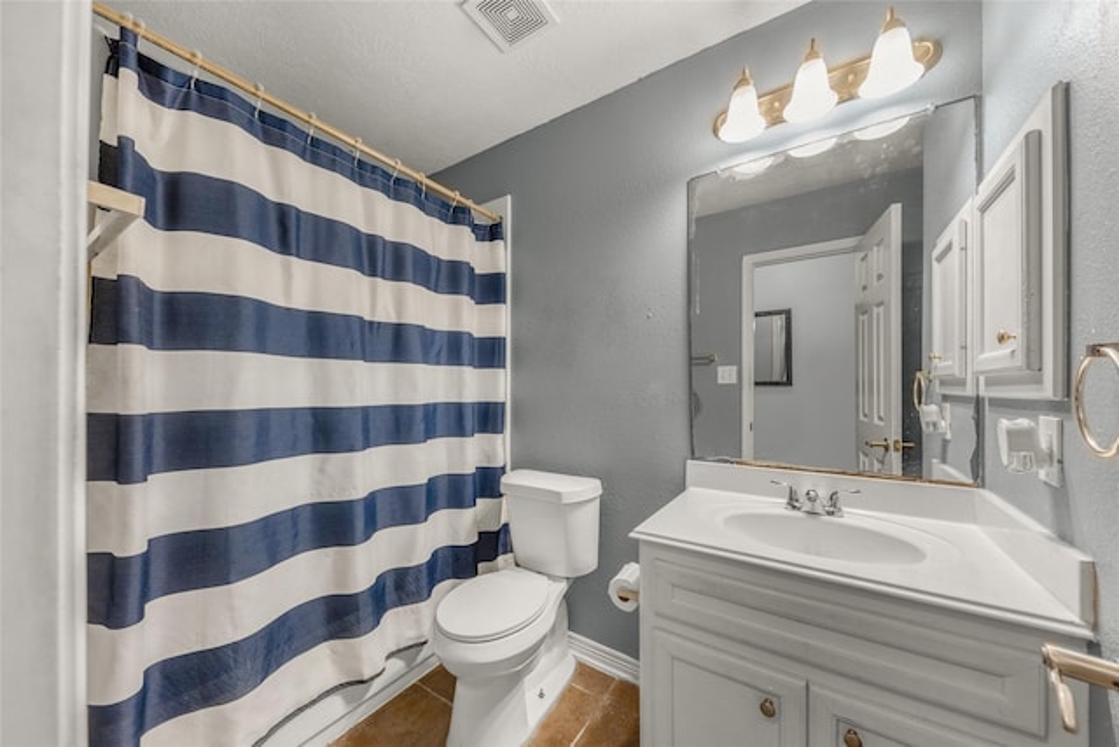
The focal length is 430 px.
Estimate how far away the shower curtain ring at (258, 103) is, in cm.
118.5
